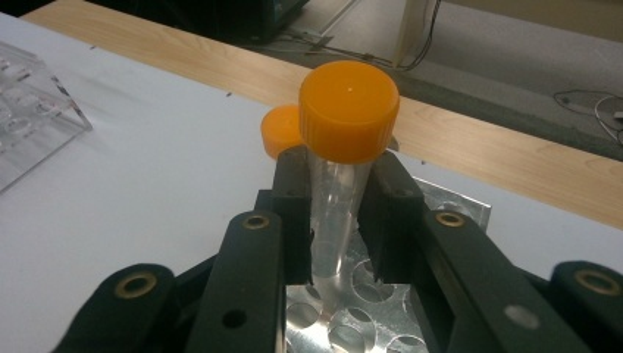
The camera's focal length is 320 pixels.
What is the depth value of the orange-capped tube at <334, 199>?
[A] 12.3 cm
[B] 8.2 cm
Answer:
[B] 8.2 cm
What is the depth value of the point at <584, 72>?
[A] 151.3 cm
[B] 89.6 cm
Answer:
[A] 151.3 cm
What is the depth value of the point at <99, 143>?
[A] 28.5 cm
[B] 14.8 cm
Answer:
[A] 28.5 cm
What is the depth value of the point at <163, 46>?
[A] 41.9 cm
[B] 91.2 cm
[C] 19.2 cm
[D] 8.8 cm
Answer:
[A] 41.9 cm
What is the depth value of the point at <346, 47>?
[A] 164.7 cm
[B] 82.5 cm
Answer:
[A] 164.7 cm
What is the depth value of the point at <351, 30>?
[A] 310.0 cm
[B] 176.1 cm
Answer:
[B] 176.1 cm
